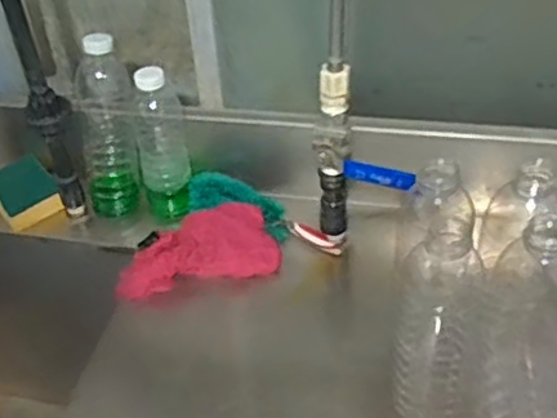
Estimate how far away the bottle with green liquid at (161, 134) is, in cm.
83.4
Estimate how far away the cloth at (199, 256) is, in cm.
78.7
